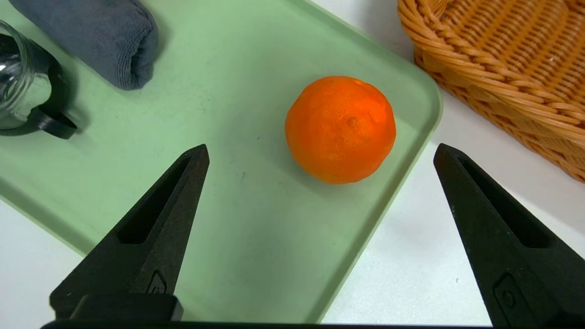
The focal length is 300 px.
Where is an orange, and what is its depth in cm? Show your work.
Location: (340, 130)
Endpoints: (308, 173), (372, 86)
Apparent span = sqrt((372 - 308)**2 + (173 - 86)**2) = 108 px
Physical span ~ 6.7 cm
Distance = focal length * physical span / apparent span = 300 * 6.7 / 108 = 18.6 cm
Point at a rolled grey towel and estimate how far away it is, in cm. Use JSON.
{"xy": [95, 36], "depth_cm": 19.8}
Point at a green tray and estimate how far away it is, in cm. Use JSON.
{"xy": [238, 237], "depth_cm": 23.1}
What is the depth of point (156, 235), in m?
0.075
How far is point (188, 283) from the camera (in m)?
0.225
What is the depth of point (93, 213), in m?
0.231
